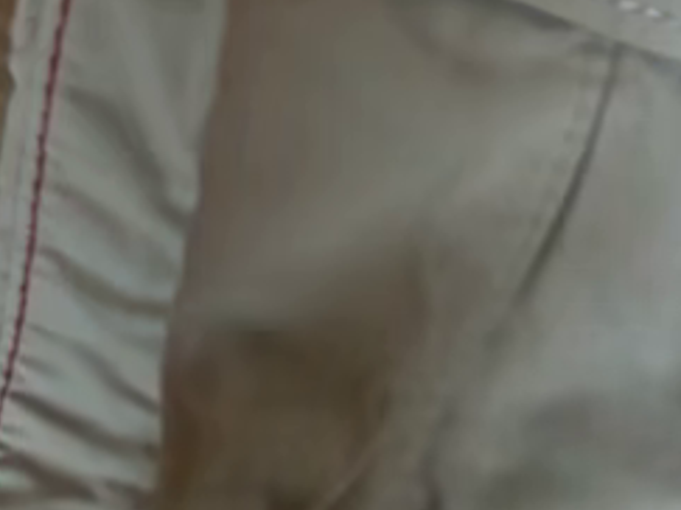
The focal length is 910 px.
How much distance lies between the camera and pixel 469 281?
13.4cm

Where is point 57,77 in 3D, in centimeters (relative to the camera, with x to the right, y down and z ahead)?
(-4.0, -2.5, 12.4)

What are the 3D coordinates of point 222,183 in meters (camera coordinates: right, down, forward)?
(-0.017, -0.010, 0.130)

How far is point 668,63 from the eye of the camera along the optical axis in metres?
0.128

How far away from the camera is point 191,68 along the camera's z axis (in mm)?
126

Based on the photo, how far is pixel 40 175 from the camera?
0.423 feet

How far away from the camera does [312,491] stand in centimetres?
13.6

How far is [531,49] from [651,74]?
0.016 metres

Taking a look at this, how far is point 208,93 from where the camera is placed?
127 mm

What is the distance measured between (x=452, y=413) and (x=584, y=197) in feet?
0.119

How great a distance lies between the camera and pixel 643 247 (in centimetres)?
13.6

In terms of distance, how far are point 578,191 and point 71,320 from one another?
7.7 cm

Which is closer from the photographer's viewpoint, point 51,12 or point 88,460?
point 51,12

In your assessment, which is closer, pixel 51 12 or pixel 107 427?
pixel 51 12

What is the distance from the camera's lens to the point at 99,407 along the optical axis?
0.466 feet

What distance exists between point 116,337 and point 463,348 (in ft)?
0.172

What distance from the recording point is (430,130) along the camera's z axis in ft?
0.421

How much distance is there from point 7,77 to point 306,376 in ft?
0.199

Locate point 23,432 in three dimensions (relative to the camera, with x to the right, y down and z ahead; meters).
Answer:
(-0.052, 0.029, 0.144)

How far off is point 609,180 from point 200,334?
61 millimetres
